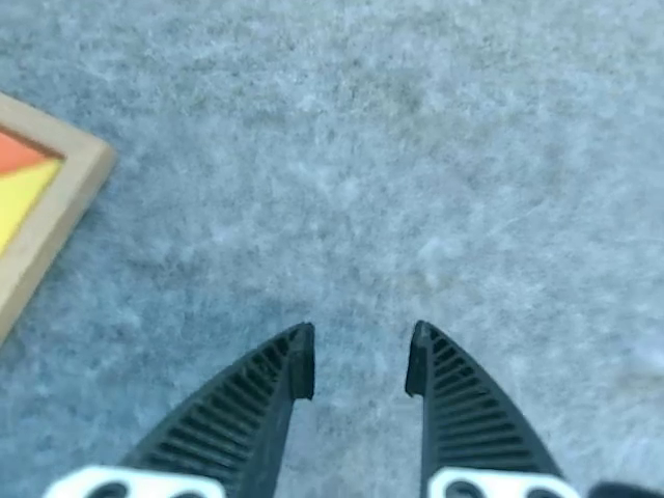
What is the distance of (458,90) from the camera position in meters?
0.16

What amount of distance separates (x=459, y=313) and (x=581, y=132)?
7.5 cm

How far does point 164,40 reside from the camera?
164 mm

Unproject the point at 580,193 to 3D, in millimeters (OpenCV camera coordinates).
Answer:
(77, -18, 152)

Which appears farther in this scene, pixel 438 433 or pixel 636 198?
pixel 636 198

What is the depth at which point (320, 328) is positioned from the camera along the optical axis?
142 mm

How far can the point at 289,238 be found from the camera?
148 millimetres

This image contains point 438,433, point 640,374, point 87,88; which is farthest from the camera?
point 87,88

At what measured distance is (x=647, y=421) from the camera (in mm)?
137

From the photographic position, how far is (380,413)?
137 mm

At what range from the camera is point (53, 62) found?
0.533 ft

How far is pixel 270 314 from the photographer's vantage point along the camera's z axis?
14.3 centimetres

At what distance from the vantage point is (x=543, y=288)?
145 millimetres

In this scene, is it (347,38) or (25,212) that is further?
(347,38)

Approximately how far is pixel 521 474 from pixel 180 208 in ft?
0.40

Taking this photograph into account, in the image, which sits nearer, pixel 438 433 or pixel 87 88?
pixel 438 433

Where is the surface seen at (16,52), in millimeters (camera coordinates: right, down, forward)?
(-115, -69, 163)

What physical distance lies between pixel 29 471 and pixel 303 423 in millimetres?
79

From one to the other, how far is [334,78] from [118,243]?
89mm

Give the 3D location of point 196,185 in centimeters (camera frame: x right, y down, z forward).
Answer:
(-4.8, -2.1, 15.2)

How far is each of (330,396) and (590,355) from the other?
3.11 inches

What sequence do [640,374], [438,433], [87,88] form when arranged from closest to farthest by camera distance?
[438,433] → [640,374] → [87,88]

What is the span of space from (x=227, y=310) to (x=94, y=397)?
0.04m
